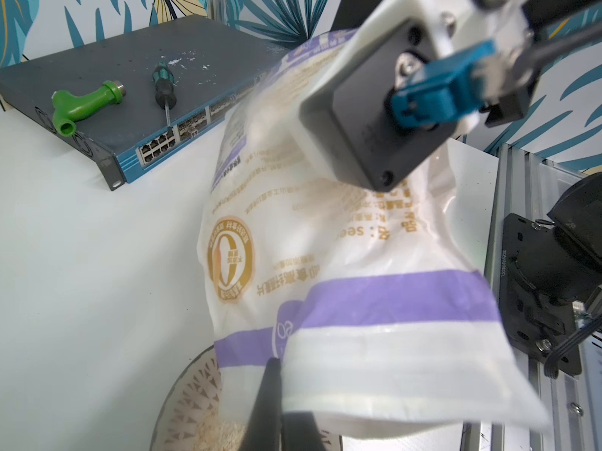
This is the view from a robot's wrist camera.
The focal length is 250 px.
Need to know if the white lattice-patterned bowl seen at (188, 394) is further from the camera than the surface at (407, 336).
yes
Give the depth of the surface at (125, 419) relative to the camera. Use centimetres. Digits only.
18.6
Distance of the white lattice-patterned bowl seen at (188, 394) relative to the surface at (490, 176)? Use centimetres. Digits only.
53.6
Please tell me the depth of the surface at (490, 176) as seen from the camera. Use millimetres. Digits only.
468
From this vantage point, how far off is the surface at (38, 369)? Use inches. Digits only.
7.5
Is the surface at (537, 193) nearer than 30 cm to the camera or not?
no
